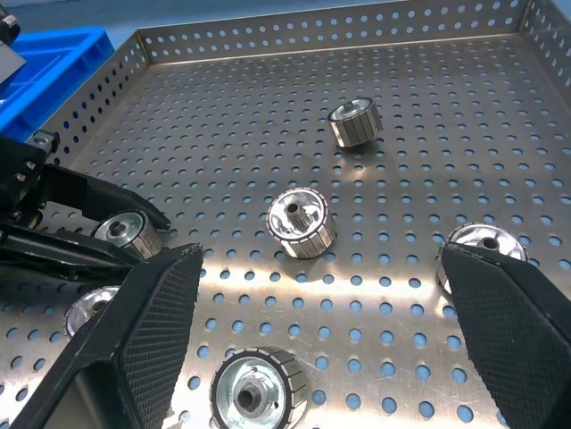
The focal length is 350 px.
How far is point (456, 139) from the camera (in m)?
0.27
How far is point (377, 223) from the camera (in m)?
0.23
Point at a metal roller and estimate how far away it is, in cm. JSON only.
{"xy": [355, 122], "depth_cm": 25.8}
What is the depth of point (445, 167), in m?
0.26
